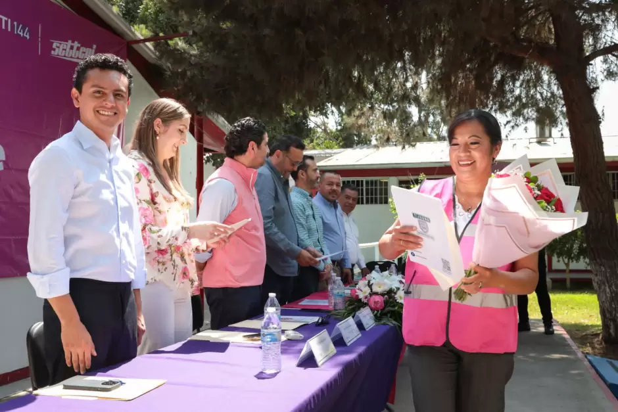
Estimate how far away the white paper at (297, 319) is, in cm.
273.2
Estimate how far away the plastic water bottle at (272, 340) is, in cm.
176.3
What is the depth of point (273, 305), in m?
2.06
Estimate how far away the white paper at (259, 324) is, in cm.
254.6
